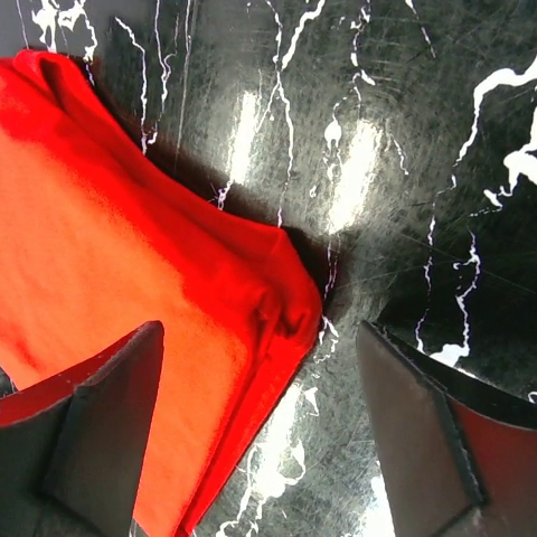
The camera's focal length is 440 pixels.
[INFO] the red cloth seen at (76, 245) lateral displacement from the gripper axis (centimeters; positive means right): -8.3
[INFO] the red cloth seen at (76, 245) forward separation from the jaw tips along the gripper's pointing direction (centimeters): 5.7
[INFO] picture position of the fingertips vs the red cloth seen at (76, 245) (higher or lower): lower
